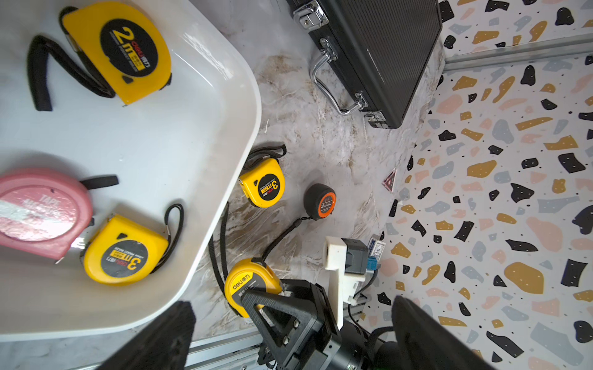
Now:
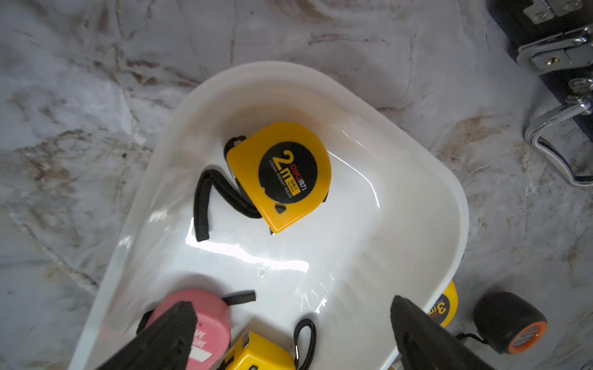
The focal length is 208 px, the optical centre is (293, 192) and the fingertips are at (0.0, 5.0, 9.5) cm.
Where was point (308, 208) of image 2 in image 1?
[154, 85]
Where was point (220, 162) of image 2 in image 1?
[54, 31]
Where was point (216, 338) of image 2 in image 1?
[75, 209]
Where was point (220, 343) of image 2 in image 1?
[81, 216]
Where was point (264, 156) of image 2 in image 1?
[104, 26]
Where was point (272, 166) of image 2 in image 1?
[114, 38]
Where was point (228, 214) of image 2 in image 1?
[71, 87]
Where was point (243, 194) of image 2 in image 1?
[86, 63]
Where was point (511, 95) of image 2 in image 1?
[298, 46]
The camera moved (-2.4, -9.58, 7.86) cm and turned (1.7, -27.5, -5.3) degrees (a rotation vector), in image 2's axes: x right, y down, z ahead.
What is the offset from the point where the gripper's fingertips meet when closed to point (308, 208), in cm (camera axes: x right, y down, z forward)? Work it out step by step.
In image 1: (154, 85)
Lens distortion: small, but non-square pixels can throw off triangulation
Estimated depth: about 13.2 cm
Right of the camera = (x - centre x) * depth / focal length = (308 - 293) * 13.2 / 208 = 1.0 cm
Down from the camera = (y - centre y) * depth / focal length = (208 - 192) * 13.2 / 208 = 1.0 cm
From the fingertips = (right, down, depth) - fingertips = (1.0, 1.0, 13.2) - (0.0, 5.0, 9.5) = (1.0, -4.0, 3.7) cm
Between the fingers? no
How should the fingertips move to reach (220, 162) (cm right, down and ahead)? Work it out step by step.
In image 1: (54, 31)
Lens distortion: small, but non-square pixels can throw off triangulation
Estimated depth: about 14.1 cm
Right of the camera = (x - centre x) * depth / focal length = (220 - 293) * 14.1 / 208 = -4.9 cm
Down from the camera = (y - centre y) * depth / focal length = (162 - 192) * 14.1 / 208 = -2.0 cm
From the fingertips = (right, down, depth) - fingertips = (-4.9, -2.0, 14.1) - (0.0, 5.0, 9.5) = (-4.9, -7.0, 4.6) cm
Between the fingers? no
